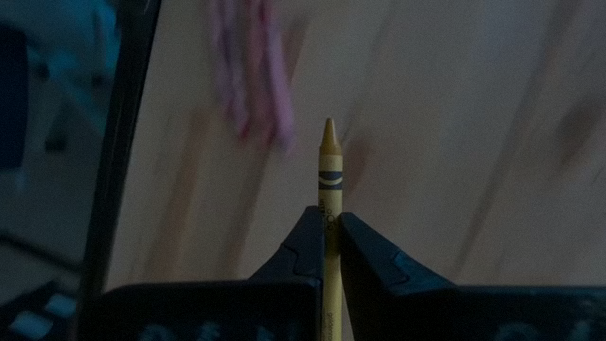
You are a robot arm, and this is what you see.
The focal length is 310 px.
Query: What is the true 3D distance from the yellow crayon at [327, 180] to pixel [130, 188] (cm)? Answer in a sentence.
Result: Pixel [130, 188] lies at a distance from the yellow crayon at [327, 180] of about 17 centimeters.
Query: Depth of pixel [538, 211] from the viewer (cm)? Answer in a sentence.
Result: The distance from the camera to pixel [538, 211] is 17 centimeters.
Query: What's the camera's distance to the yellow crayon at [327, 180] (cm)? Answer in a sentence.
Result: Measured from the camera, the yellow crayon at [327, 180] is 10 centimeters away.
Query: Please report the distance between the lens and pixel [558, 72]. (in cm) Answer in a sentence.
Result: Pixel [558, 72] has a depth from the camera of 16 centimeters.
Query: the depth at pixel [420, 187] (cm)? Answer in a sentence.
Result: The scene depth at pixel [420, 187] is 18 centimeters.
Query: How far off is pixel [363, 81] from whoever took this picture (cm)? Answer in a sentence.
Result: The estimated depth of pixel [363, 81] from the camera is 18 centimeters.
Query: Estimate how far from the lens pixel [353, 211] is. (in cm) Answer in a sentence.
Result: The picture puts pixel [353, 211] at a depth of 19 centimeters.
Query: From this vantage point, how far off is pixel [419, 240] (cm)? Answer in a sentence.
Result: The distance between the lens and pixel [419, 240] is 18 centimeters.
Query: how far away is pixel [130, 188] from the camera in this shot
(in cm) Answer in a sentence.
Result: The z-distance from the camera to pixel [130, 188] is 21 centimeters.
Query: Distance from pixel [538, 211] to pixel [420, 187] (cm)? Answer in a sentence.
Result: From pixel [420, 187] to pixel [538, 211] it is 7 centimeters.
